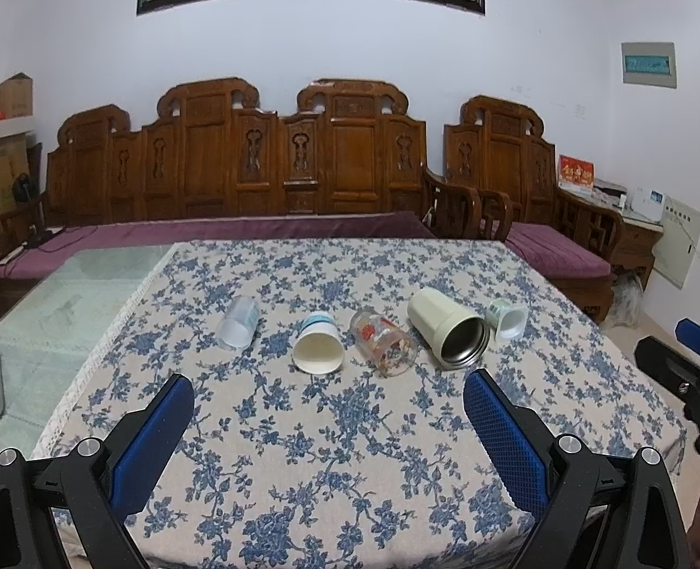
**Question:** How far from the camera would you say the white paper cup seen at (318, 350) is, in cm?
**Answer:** about 45.6 cm

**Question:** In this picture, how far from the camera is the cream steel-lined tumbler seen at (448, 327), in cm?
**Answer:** about 45.1 cm

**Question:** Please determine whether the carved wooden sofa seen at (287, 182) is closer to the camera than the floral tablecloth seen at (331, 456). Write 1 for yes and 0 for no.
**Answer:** 0

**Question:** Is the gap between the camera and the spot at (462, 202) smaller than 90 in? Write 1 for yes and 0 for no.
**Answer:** 1

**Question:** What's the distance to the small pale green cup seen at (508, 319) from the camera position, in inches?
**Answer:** about 21.3 in

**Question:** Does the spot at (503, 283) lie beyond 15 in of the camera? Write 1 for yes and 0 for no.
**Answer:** 1

